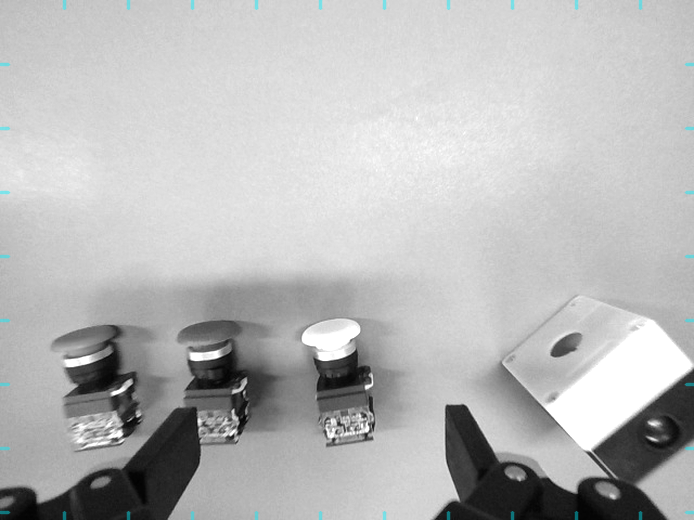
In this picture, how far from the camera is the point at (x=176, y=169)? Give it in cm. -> 28.5 cm
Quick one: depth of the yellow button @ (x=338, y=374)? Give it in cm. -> 27.0 cm
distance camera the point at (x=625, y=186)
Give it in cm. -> 27.9 cm
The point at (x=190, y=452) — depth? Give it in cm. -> 14.1 cm
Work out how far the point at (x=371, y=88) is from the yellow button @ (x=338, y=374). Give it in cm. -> 18.8 cm
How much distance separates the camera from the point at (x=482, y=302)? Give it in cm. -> 29.0 cm
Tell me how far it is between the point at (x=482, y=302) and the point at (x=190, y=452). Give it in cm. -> 21.1 cm
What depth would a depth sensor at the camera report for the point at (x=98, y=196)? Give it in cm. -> 28.8 cm
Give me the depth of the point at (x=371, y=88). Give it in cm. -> 27.6 cm
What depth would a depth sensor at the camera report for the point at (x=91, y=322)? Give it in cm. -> 29.9 cm
